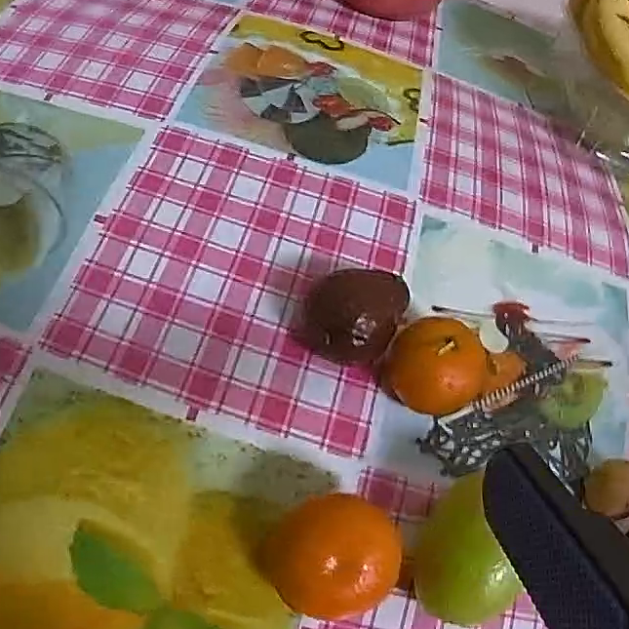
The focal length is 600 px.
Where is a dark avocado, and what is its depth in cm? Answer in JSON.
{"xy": [354, 314], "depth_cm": 19.5}
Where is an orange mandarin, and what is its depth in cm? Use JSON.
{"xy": [333, 556], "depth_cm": 14.7}
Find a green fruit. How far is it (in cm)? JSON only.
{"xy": [469, 556], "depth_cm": 14.7}
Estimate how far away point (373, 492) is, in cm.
18.8
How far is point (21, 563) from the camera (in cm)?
16.1
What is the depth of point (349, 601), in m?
0.145
